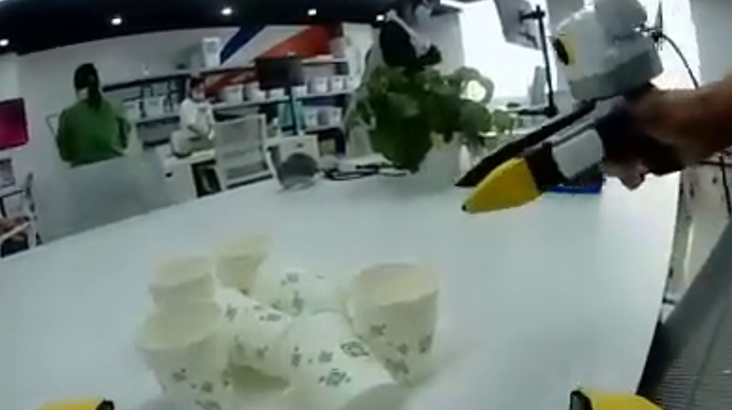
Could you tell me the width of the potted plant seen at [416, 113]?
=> 12.0 inches
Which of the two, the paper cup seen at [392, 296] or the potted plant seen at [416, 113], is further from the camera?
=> The potted plant
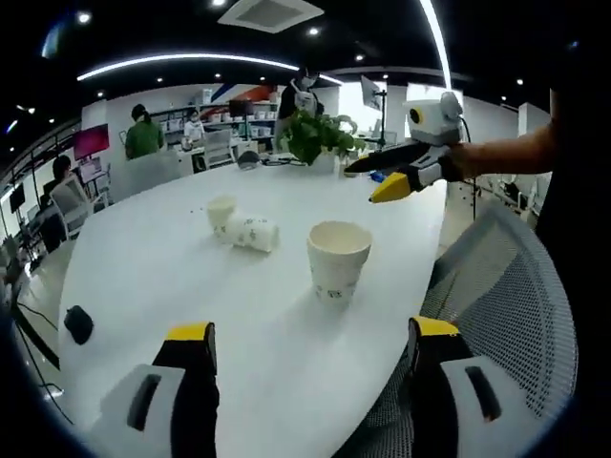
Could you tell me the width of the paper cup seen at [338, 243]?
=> 2.3 inches
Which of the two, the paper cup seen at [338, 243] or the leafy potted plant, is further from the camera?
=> The leafy potted plant
